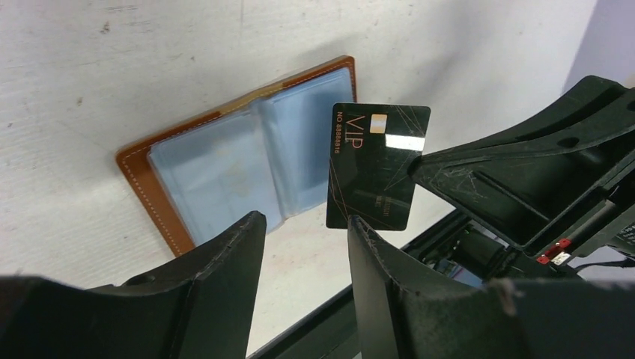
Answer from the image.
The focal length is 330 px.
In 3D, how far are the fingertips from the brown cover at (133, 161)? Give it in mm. 94 mm.
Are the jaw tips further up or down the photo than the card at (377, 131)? Down.
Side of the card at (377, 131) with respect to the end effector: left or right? Right.
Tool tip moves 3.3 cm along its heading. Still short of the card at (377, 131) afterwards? Yes.
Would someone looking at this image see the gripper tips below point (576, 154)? Yes.
